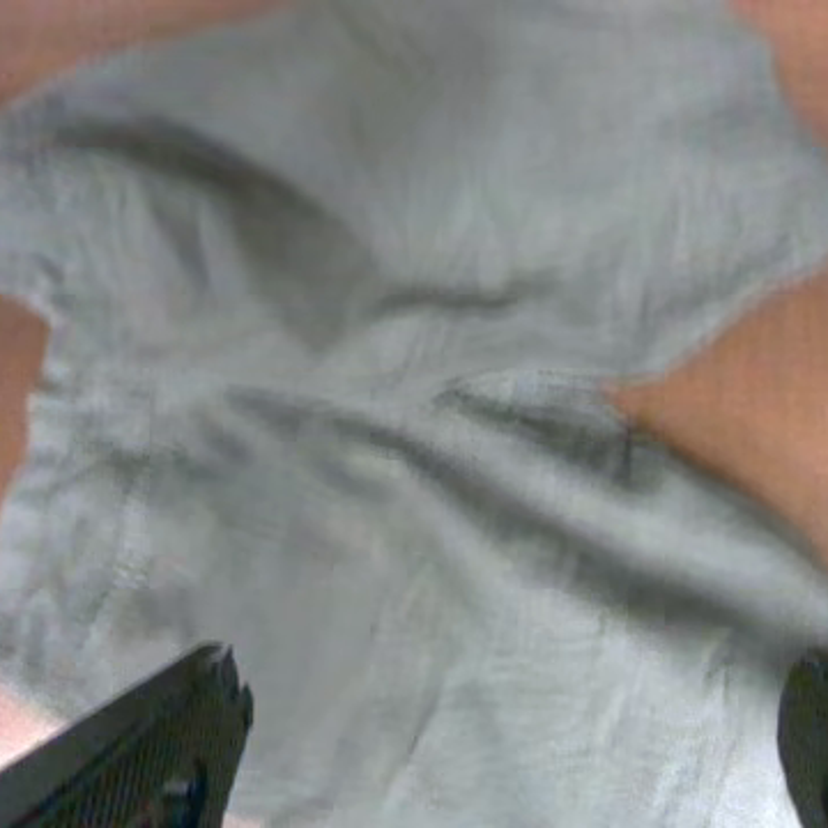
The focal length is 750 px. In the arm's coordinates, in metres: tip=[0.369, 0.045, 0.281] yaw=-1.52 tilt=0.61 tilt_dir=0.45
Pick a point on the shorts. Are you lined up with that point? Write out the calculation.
Shorts: at (426, 415)
Going straight down, the gripper lands at: (669, 554)
Gap right in the image ~ -0.132 m
Gap up in the image ~ 0.075 m
Image right, in the arm's axes = (cos(yaw), sin(yaw)) = (cos(-1.52), sin(-1.52)) = (0.051, -0.999)
Image up, in the arm's axes = (-sin(yaw), cos(yaw)) = (0.999, 0.051)
Move = gap right * image right + gap up * image up = -0.132 * (0.051, -0.999) + 0.075 * (0.999, 0.051) = (0.068, 0.136) m
New position = tip + move = (0.369, 0.045) + (0.068, 0.136) = (0.437, 0.181) m
Length of the move = sqrt(0.068**2 + 0.136**2) = 0.152 m
Lined up (within 0.02 m)? 0.152 >= 0.02, so no
